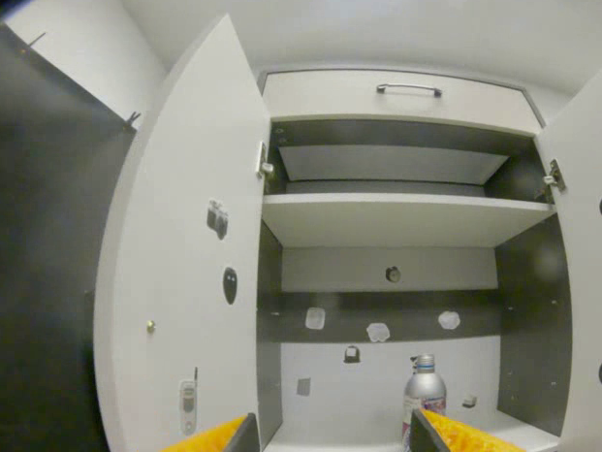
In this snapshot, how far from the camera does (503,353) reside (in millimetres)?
498

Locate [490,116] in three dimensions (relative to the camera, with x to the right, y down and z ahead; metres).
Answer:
(0.319, -0.239, 0.448)

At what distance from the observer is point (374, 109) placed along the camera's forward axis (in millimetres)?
468

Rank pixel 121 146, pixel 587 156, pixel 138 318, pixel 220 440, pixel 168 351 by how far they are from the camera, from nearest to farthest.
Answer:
pixel 220 440, pixel 138 318, pixel 168 351, pixel 587 156, pixel 121 146

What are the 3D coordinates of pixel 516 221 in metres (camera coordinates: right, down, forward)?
(0.372, -0.026, 0.451)

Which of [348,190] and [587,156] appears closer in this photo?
[587,156]

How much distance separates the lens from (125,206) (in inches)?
5.72

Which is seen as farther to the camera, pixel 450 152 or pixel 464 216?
pixel 450 152

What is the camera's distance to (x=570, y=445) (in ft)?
0.614

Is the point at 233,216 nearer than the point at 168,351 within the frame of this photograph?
No

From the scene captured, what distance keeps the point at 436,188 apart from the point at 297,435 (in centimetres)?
66.9

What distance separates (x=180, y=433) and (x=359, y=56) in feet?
5.684

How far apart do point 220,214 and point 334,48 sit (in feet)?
4.854

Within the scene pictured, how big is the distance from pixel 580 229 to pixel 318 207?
39.4cm

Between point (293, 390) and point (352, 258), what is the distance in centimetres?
33.5

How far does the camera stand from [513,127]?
1.432 ft

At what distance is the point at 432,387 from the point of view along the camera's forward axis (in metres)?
0.320

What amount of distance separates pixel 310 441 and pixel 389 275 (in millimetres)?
407

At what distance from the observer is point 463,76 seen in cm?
49.6

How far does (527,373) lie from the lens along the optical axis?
0.392 metres

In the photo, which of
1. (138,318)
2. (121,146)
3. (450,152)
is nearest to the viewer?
(138,318)

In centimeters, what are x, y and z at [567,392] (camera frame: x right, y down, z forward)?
(39.5, 26.1, 26.5)

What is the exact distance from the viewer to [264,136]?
433 millimetres
